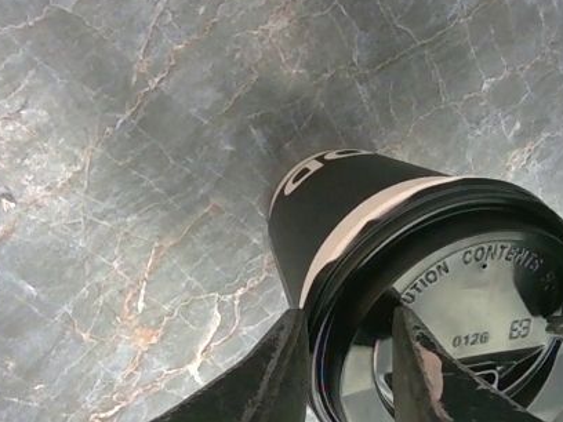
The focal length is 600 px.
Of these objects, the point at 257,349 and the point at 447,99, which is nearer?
the point at 257,349

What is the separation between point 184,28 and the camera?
23.0cm

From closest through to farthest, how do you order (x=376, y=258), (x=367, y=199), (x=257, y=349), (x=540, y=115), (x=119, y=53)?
(x=257, y=349)
(x=376, y=258)
(x=367, y=199)
(x=119, y=53)
(x=540, y=115)

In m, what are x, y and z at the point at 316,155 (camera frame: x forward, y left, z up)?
(0.248, -0.015, 0.023)

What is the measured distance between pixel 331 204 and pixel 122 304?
0.120 m

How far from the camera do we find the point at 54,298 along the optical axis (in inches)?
9.96

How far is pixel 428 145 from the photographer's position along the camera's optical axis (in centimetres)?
26.6

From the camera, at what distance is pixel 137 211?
0.814 ft

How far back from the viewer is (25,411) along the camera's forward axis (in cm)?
26.7

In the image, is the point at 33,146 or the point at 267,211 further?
the point at 267,211

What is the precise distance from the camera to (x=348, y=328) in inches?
5.76

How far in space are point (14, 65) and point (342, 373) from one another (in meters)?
0.159

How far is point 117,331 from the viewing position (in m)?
0.263

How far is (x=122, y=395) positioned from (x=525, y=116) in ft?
0.739

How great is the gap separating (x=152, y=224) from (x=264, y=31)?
0.089m

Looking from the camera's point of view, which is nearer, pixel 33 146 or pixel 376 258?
pixel 376 258

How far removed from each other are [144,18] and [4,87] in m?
0.054

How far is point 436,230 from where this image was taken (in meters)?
0.145

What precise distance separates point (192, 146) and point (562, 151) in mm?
177

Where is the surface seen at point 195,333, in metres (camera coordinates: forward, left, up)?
(0.272, 0.038, -0.055)

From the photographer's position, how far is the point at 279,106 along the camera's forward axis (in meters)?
0.246

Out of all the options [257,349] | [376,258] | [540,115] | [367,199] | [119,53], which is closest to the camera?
[257,349]

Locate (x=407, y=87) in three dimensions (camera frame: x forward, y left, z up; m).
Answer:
(0.255, -0.055, 0.053)
